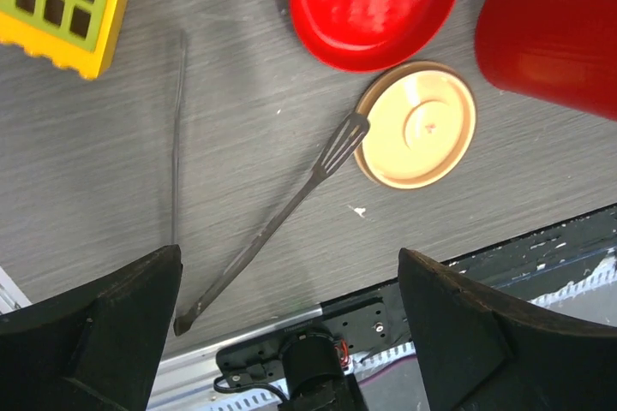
Q: If the gripper were to line up with the beige disc lid at [418, 124], would it shift left or right?
(a) left
(b) right
A: (b) right
Q: If the gripper were to line up with the yellow-and-red toy block at [56, 30], would it shift left or right?
(a) left
(b) right
A: (a) left
Q: Tool tip moves 0.4 m along its heading. Still short of the beige disc lid at [418, 124] afterwards?
(a) Yes
(b) No
A: (b) No
Q: What's the along-axis gap between the gripper tips and the yellow-and-red toy block at [56, 30]?
(a) 0.14 m
(b) 0.26 m
A: (a) 0.14 m
